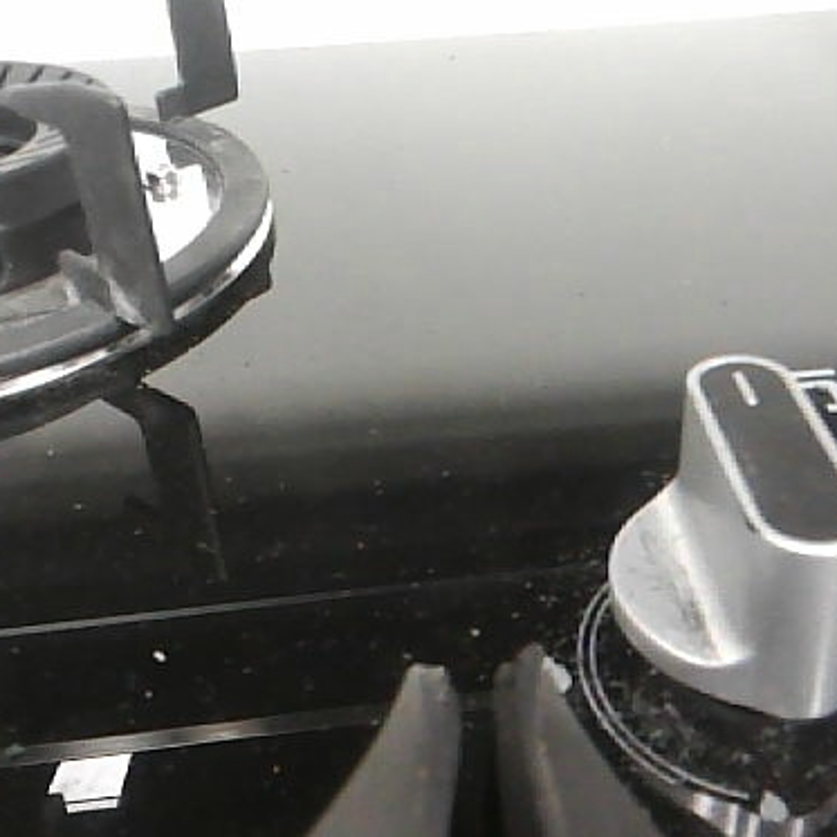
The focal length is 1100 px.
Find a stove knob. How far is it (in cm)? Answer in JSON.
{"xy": [761, 589], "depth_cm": 13.9}
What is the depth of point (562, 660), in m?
0.17
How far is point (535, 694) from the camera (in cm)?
10.4
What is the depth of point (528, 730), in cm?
9.7
